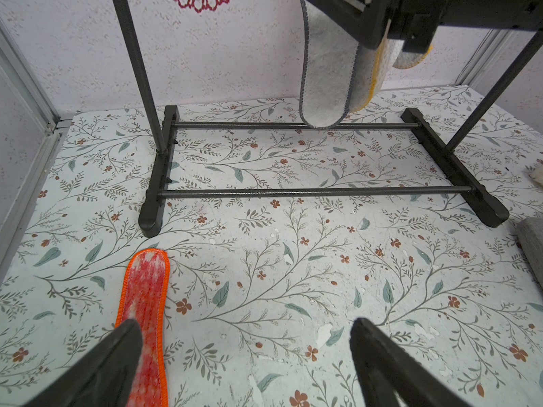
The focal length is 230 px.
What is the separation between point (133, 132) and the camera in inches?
18.34

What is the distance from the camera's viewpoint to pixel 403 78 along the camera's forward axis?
711 millimetres

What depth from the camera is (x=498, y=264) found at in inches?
14.48

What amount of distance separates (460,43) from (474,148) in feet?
1.165

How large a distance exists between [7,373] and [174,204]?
258 millimetres

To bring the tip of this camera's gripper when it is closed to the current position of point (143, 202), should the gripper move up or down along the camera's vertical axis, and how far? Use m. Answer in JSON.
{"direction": "up", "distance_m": 0.051}

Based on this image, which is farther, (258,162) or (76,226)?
(258,162)

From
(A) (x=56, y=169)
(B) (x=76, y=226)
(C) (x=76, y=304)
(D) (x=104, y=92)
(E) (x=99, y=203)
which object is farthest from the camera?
(D) (x=104, y=92)

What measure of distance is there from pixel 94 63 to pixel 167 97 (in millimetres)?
159

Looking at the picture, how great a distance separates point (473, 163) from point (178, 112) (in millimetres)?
635

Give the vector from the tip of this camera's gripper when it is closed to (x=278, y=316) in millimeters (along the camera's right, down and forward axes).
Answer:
(15, 83, 193)

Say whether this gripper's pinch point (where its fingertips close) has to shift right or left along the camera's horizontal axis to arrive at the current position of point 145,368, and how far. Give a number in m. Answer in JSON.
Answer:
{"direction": "left", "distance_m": 0.127}

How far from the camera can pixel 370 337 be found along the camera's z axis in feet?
0.275

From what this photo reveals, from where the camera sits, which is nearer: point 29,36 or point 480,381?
point 480,381

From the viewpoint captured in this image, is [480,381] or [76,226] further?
[76,226]

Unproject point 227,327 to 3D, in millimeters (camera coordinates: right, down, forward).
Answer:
(-55, 141, 275)

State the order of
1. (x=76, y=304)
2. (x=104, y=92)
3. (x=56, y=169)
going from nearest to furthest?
(x=76, y=304)
(x=56, y=169)
(x=104, y=92)

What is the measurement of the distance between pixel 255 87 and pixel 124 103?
335 mm

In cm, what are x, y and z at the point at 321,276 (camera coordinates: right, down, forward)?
(6.7, 9.6, 32.5)

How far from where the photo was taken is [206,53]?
20.87 inches

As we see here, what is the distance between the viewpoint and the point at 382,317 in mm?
303

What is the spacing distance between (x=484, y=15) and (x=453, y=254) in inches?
12.62

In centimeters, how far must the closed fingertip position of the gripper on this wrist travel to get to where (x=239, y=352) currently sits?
20.2

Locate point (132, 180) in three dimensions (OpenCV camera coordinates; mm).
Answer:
(-253, -38, 390)

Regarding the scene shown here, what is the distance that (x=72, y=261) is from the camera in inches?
11.66

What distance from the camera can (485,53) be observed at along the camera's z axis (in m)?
0.730

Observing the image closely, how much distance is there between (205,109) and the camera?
53.6 cm
